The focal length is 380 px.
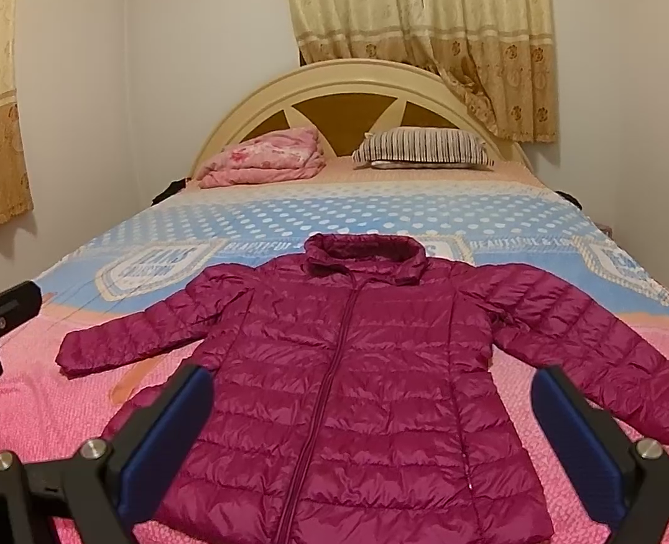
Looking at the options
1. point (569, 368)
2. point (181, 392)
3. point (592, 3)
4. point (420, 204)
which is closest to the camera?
point (181, 392)

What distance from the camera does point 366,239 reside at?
738mm

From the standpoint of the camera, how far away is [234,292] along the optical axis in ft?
2.063

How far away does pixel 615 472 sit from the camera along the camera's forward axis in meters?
0.059

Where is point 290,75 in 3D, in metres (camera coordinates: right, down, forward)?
(-0.254, -1.054, 1.855)

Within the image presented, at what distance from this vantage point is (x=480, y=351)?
452 mm

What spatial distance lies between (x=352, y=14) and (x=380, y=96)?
0.492 m

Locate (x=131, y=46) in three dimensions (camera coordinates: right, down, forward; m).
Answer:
(-1.393, -1.461, 1.950)

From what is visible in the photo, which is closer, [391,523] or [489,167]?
[391,523]

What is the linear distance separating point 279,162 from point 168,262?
89.6cm

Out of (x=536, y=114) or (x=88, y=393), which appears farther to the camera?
(x=536, y=114)

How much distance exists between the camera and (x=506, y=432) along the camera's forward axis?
1.082 feet

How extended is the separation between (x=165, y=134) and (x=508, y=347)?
93.04 inches

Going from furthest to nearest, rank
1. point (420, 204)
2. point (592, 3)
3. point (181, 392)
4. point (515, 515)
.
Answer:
point (592, 3), point (420, 204), point (515, 515), point (181, 392)

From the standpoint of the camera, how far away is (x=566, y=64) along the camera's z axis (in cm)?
153.7

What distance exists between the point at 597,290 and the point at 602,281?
1.82 inches

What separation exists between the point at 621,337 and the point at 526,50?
174.7 cm

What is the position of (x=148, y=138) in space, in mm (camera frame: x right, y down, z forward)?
(-1244, -860, 2200)

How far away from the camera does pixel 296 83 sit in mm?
1866

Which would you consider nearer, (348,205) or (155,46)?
(348,205)

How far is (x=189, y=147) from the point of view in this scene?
7.127ft

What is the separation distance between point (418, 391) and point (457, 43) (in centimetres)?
187.0

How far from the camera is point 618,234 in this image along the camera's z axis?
176.7 cm
